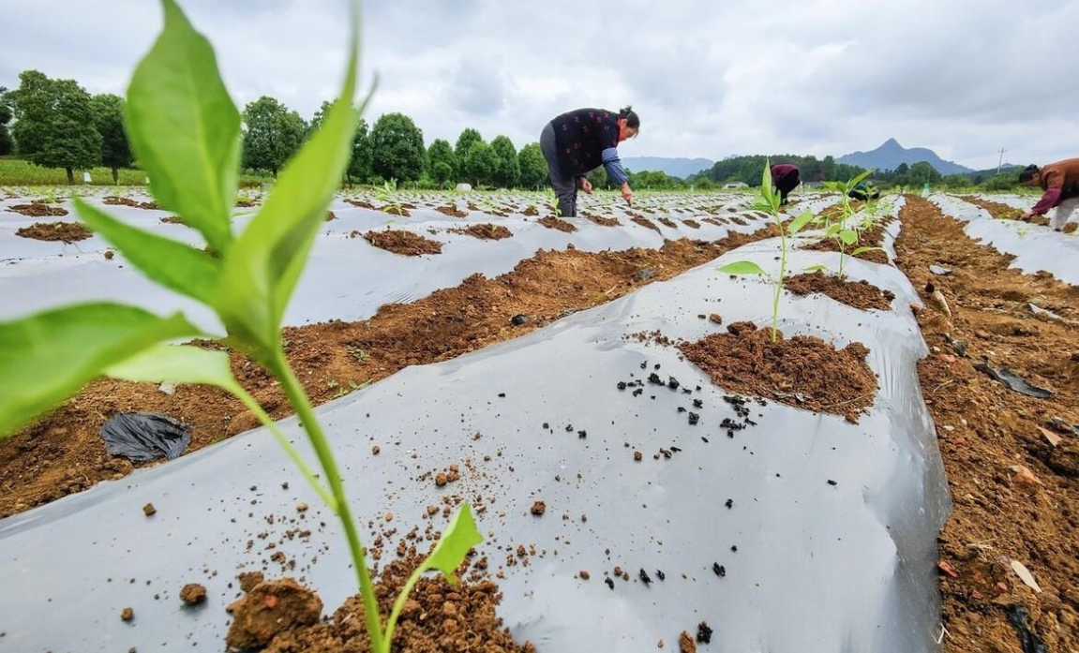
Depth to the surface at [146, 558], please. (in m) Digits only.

0.884

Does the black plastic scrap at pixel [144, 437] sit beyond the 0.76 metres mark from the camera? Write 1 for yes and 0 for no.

1

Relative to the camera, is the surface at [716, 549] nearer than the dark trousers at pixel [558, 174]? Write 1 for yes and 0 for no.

1

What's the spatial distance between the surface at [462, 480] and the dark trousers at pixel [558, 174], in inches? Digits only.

142.0

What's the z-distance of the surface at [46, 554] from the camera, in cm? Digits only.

88.9

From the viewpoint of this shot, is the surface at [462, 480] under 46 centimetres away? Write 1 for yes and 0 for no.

0

